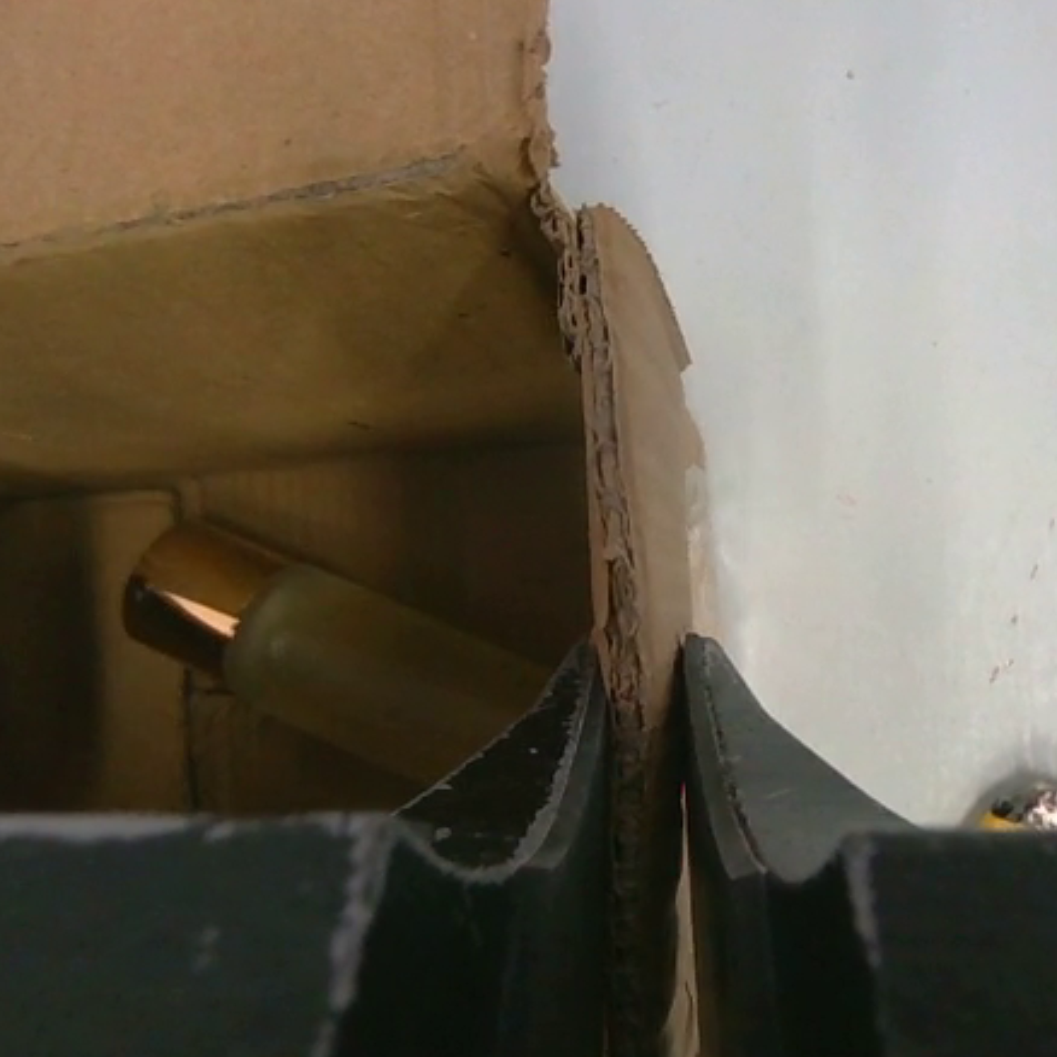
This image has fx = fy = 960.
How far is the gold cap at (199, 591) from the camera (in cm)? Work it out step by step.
True size ≈ 3.7 cm
Endpoints: (168, 655), (228, 534)
Size in the image = √((228 − 168)² + (655 − 534)²) = 135 px
Depth = focal length × true size ÷ size in the image = 960 × 3.7 ÷ 135 = 26.3 cm
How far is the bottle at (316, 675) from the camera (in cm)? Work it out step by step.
True size ≈ 3.8 cm
Endpoints: (294, 724), (357, 588)
Size in the image = √((357 − 294)² + (724 − 588)²) = 150 px
Depth = focal length × true size ÷ size in the image = 960 × 3.8 ÷ 150 = 24.3 cm
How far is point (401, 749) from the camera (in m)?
0.236
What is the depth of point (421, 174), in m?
0.129
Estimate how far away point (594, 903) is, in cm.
9.6
